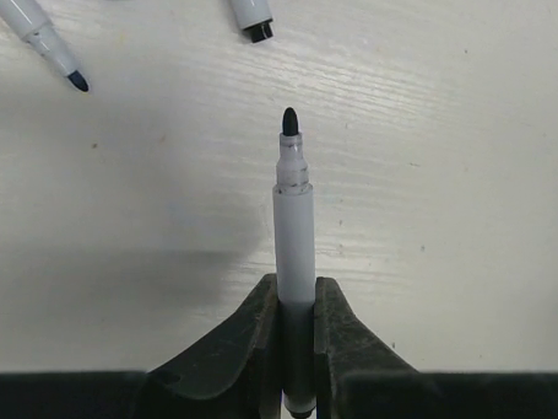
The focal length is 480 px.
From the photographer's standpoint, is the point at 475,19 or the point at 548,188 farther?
the point at 548,188

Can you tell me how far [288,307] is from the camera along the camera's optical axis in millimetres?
116

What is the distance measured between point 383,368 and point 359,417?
4.7 centimetres

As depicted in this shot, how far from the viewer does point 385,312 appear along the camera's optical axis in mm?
198

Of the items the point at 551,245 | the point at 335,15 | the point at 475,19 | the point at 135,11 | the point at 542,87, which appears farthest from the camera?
the point at 551,245

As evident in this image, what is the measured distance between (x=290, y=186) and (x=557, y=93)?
0.17m

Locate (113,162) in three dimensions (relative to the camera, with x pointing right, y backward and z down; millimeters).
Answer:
(-48, -145, -13)

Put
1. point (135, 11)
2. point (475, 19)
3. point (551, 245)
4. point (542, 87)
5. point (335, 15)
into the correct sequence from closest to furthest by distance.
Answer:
point (135, 11), point (335, 15), point (475, 19), point (542, 87), point (551, 245)

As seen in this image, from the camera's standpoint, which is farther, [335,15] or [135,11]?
[335,15]

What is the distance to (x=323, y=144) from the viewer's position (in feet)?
0.56

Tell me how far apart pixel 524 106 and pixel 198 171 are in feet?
0.47

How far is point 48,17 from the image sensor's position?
0.13 m

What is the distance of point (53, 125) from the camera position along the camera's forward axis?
0.452ft

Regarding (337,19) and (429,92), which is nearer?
(337,19)

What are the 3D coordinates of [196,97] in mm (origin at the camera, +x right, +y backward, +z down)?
(-25, -150, -34)

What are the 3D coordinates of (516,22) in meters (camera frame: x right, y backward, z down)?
(0.096, -0.188, -0.075)

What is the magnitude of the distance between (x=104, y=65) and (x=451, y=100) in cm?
12.5

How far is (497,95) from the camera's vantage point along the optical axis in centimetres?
19.3

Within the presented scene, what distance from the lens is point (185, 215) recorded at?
0.16 m

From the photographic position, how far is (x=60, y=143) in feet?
0.46

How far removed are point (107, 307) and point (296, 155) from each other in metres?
0.09

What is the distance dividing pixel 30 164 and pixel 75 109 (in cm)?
1.9

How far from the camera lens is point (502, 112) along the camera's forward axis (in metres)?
0.20
